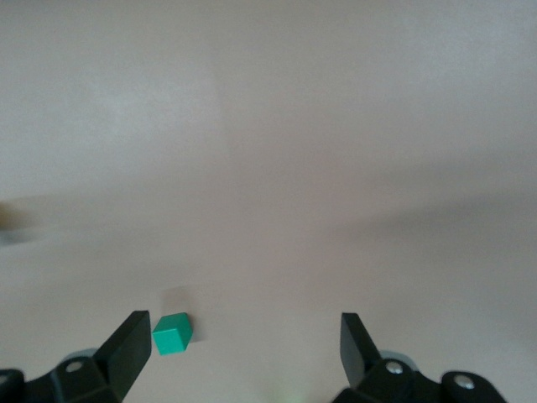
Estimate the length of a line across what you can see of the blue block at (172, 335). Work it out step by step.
Real span ≈ 6.7 cm
Edges: (169, 316), (176, 353)
Apparent span = √((176 − 169)² + (353 − 316)²) = 38 px
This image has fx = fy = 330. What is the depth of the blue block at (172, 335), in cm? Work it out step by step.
Distance from the camera = focal length × real span ÷ apparent span = 330 × 6.7 ÷ 38 = 58.2 cm
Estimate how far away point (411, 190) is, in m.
0.53
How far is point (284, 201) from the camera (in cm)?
54.6
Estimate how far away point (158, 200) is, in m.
0.56
